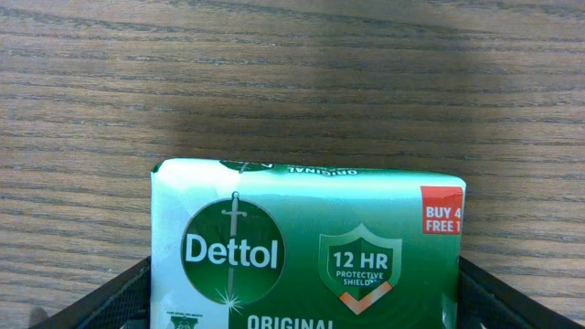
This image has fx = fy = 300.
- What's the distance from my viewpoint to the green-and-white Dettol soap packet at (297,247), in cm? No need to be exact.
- 8 cm
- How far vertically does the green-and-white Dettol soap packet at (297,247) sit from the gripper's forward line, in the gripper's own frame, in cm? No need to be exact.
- up by 2 cm
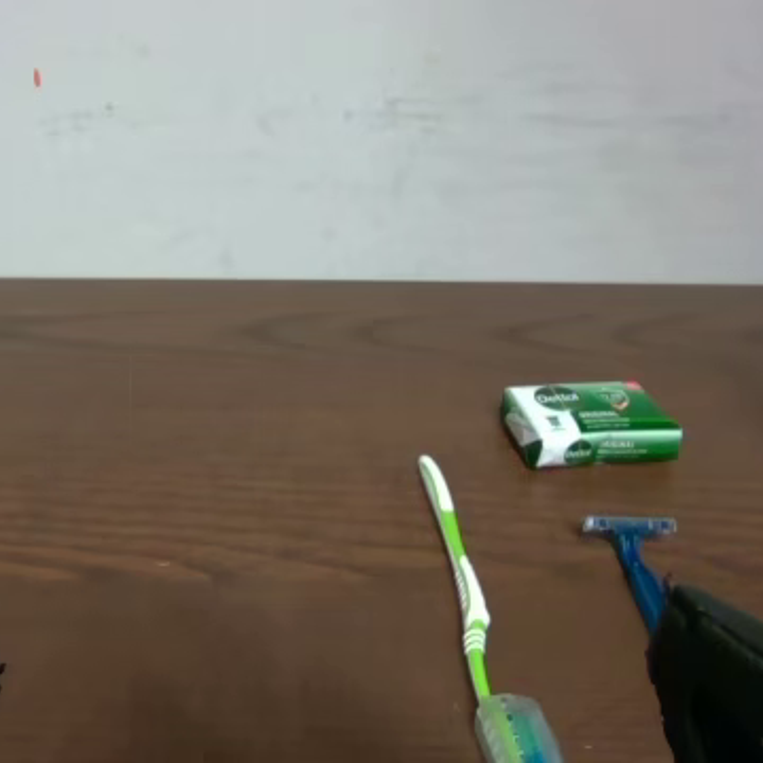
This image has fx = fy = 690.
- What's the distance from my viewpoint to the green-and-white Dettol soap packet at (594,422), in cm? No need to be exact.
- 39 cm
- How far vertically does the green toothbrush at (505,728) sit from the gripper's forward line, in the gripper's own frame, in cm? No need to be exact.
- down by 15 cm
